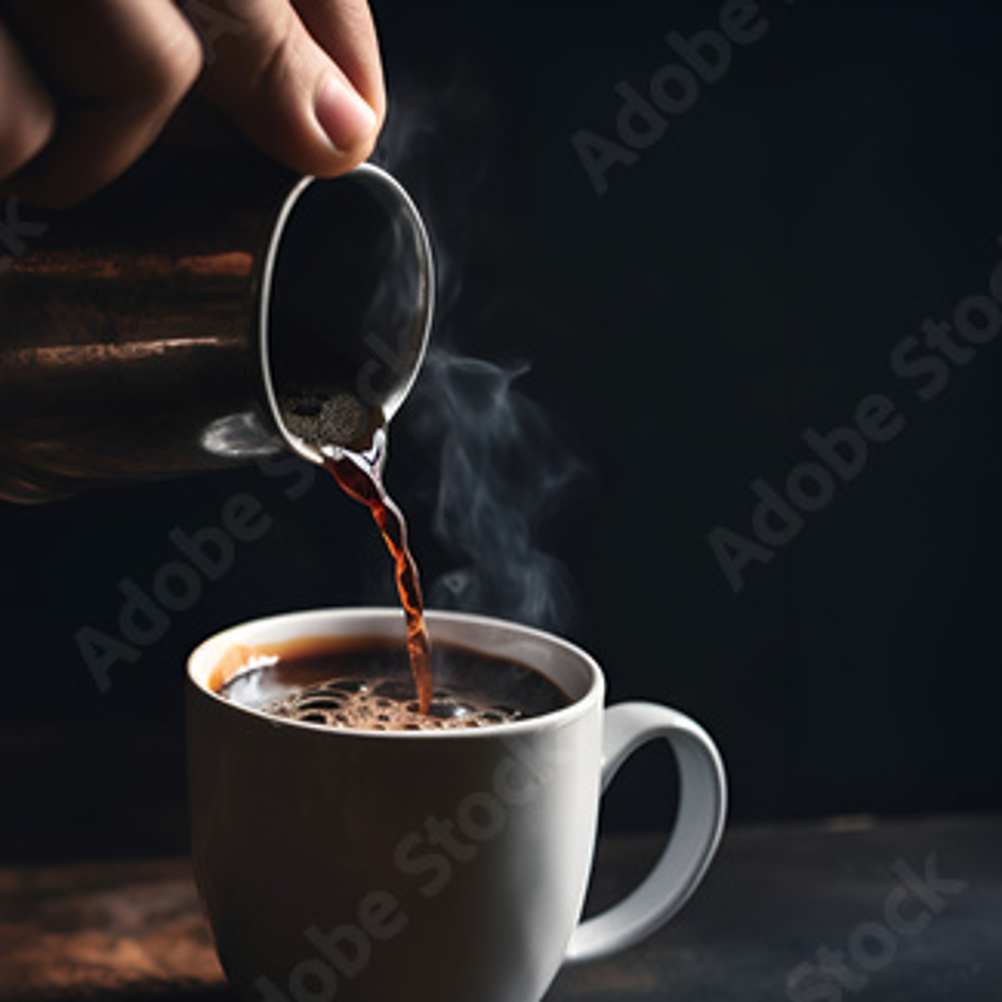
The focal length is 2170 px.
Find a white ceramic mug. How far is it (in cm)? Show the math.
Pixel: (417, 849)
Endpoints: (195, 874), (719, 812)
Apparent size = sqrt((719 - 195)^2 + (874 - 812)^2) = 528 px
True size: about 10.8 cm
Depth = focal length * true size / apparent size = 2170 * 10.8 / 528 = 44.4 cm
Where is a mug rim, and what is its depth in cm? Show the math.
Pixel: (433, 618)
Endpoints: (186, 661), (605, 682)
Apparent size = sqrt((605 - 186)^2 + (682 - 661)^2) = 420 px
True size: about 9.1 cm
Depth = focal length * true size / apparent size = 2170 * 9.1 / 420 = 47.0 cm
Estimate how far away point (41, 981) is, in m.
0.497
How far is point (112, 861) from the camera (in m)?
0.568
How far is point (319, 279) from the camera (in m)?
0.487
